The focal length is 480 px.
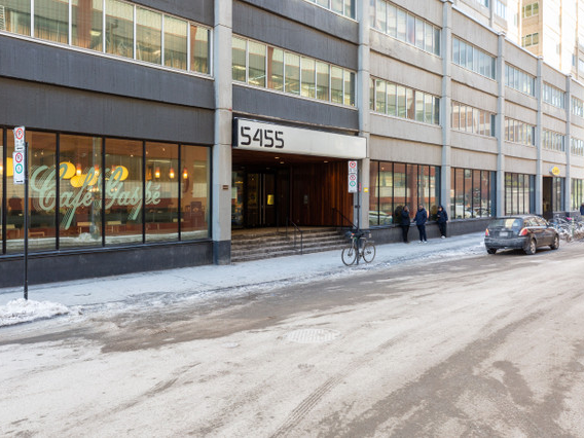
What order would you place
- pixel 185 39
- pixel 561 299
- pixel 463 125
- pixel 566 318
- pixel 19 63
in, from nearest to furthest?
pixel 566 318
pixel 561 299
pixel 19 63
pixel 185 39
pixel 463 125

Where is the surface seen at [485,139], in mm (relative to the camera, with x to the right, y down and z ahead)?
(12542, -5158, 30902)

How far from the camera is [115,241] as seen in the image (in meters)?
13.7

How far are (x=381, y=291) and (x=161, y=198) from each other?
7573 millimetres

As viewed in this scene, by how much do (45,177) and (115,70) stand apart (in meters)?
3.53

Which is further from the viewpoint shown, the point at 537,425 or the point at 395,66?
the point at 395,66

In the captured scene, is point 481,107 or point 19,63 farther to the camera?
point 481,107

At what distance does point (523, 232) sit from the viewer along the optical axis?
61.4 ft

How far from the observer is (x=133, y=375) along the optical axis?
18.3 feet

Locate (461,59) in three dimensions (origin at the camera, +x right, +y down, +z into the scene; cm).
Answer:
(1009, -954, 2847)

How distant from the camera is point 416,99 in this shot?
82.4ft

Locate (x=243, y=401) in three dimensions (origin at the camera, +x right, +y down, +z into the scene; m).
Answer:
(-0.49, 1.82, 4.76)

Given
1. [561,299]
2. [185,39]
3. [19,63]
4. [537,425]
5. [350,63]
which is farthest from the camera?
[350,63]

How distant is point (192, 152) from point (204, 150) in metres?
0.45

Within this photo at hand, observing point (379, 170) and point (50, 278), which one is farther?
point (379, 170)

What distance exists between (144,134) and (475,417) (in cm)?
1226

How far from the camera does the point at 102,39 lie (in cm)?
1323

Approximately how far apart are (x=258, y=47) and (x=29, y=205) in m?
9.50

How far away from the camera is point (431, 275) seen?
13657mm

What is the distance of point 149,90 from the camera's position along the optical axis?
14061 millimetres

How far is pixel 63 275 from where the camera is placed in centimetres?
1249

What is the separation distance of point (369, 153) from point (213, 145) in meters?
8.65

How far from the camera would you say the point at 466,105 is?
28929mm
